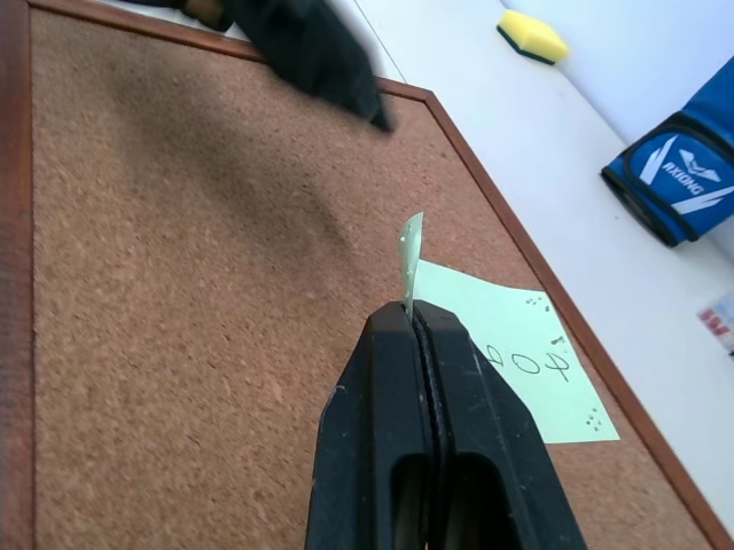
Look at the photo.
Which object has the greater depth, the point at (609,461) or the point at (150,414)?
[A] the point at (609,461) [B] the point at (150,414)
Answer: A
Checking: how far is the point at (349,159) from my camera right now?
[A] 0.26 metres [B] 0.46 metres [C] 1.39 metres [D] 0.80 metres
Answer: A
So how far away from us is the point at (361,47) in this picture?
[A] 0.23 metres [B] 0.37 metres [C] 0.61 metres [D] 0.14 metres
Answer: D
How far is the point at (447,205) from where the picture was taken?
[A] 0.53 metres [B] 0.99 metres [C] 0.28 metres
Answer: C
